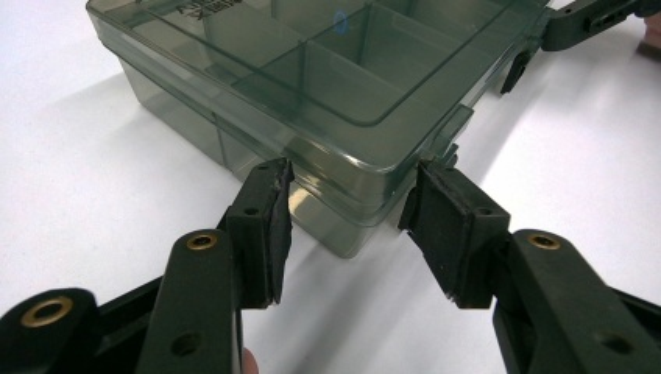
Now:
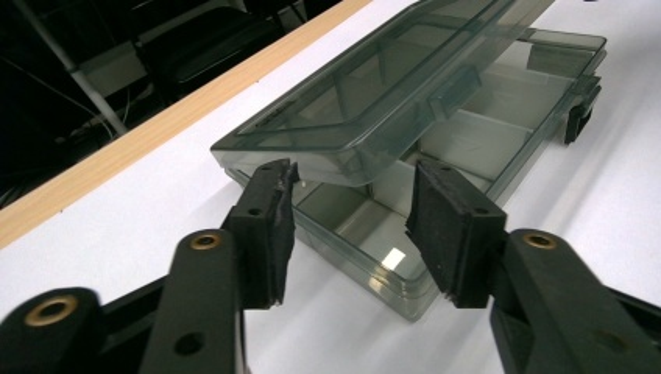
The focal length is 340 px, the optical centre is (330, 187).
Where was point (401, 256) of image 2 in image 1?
hidden
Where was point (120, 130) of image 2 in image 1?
out of view
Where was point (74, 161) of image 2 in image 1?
out of view
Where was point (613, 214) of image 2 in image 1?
[539, 166]
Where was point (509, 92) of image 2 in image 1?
[462, 28]
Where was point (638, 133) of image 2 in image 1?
[560, 98]
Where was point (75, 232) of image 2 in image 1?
out of view
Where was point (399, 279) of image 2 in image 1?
[349, 197]
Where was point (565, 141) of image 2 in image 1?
[501, 90]
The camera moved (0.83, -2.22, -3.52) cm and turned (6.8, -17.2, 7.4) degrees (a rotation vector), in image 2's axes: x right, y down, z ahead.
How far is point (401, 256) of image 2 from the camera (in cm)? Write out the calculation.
Same point in image 1: hidden, so can't triangulate
Depth by eye ≈ 17.3 cm
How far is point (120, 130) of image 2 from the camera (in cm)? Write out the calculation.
Same point in image 1: out of view, so can't triangulate
Depth by eye ≈ 144.2 cm
